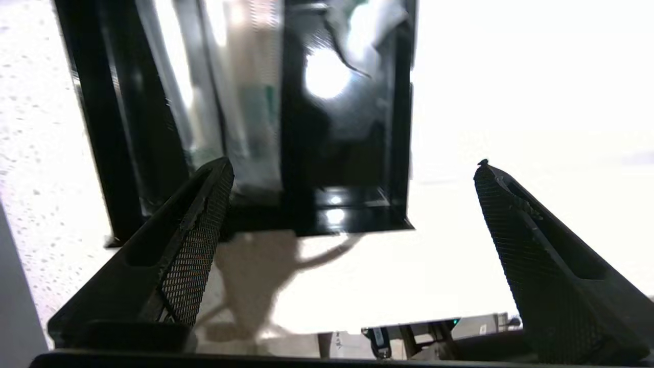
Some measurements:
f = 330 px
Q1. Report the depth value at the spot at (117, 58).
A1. 9.0 inches

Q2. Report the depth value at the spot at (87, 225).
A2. 10.2 inches

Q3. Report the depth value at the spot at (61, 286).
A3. 10.6 inches

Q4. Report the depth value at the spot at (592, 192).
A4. 11.5 inches

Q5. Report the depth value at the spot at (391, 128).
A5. 10.4 inches

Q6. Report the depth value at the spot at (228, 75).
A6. 9.6 inches

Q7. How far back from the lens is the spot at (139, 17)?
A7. 8.8 inches

